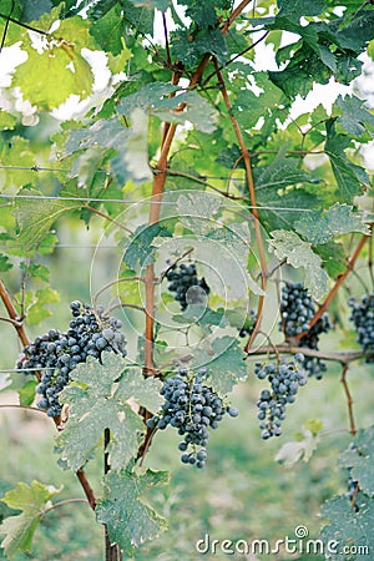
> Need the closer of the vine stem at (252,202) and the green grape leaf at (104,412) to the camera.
the green grape leaf
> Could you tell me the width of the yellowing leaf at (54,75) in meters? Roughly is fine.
roughly 0.1m
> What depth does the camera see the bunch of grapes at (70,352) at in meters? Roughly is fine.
roughly 1.3m
